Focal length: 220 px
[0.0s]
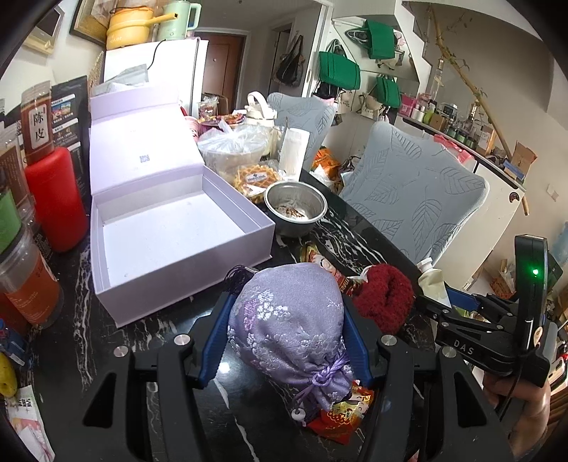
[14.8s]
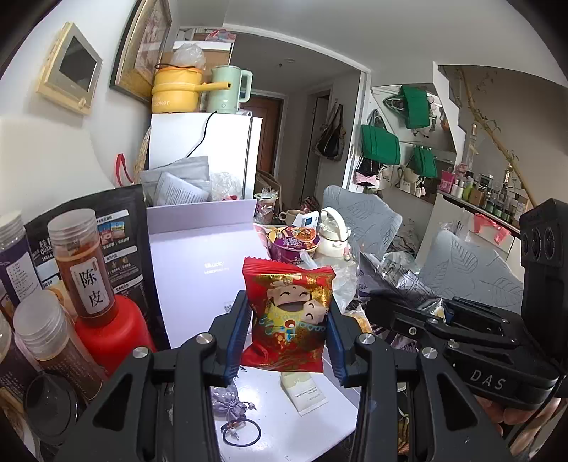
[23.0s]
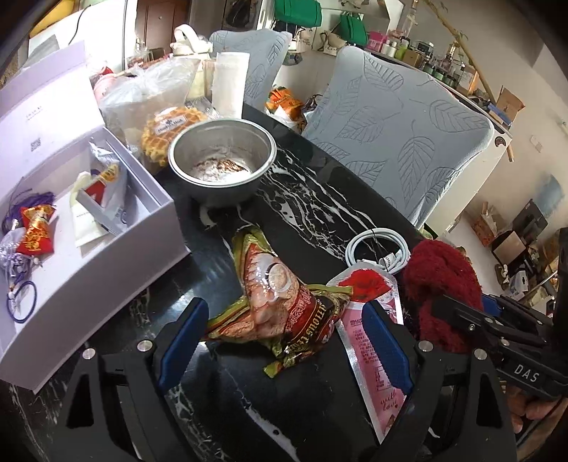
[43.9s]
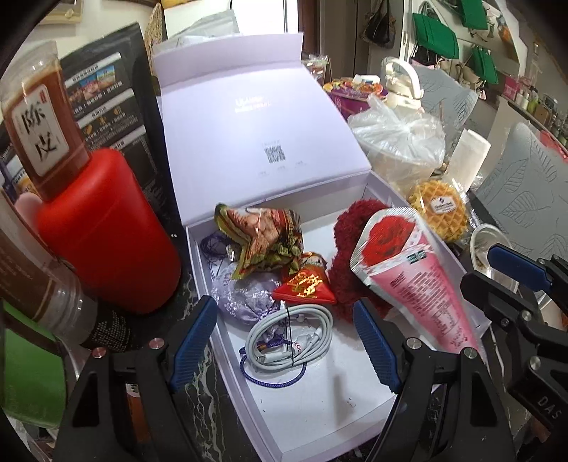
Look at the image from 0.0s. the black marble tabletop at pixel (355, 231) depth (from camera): 15.5 inches
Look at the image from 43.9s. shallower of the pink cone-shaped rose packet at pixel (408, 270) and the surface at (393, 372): the surface at (393, 372)
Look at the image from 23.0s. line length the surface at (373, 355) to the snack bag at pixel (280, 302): 3.6 inches
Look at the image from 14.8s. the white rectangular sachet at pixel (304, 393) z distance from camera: 10.8 inches
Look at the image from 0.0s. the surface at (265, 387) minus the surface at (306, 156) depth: -21.5 inches
